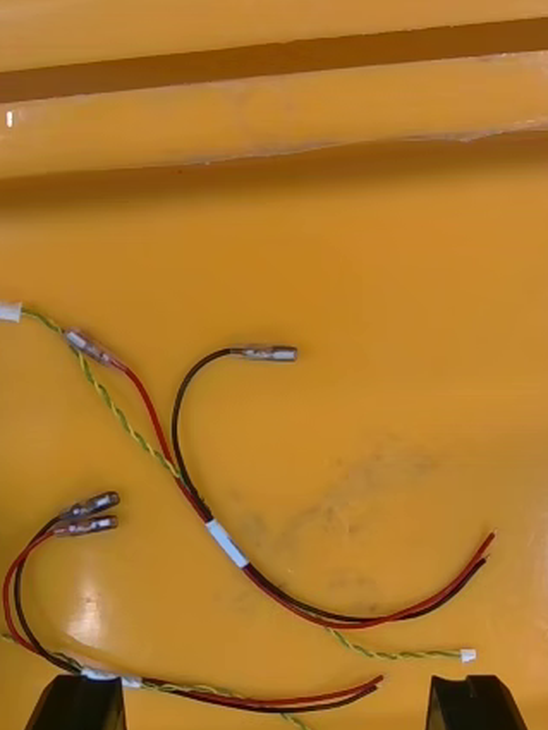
**does pixel (303, 703) sit further than 120 mm away from the lens
Answer yes or no.**
yes

**Can you estimate how far pixel (359, 231) is from pixel (267, 658)? Use a full sentence.**
In the real scene, pixel (267, 658) and pixel (359, 231) are separated by 172 mm, point to point.

**Compared with pixel (231, 169), is pixel (267, 658) closer to the camera? Answer yes or no.**
no

**Find the distance between pixel (303, 703) and pixel (237, 277). Use a full sentence.**
Pixel (237, 277) lies at a distance from pixel (303, 703) of about 179 mm.

**What depth does the camera see pixel (411, 402) at? Tell me briefly.**
Judging by eye, pixel (411, 402) is 238 mm from the camera.

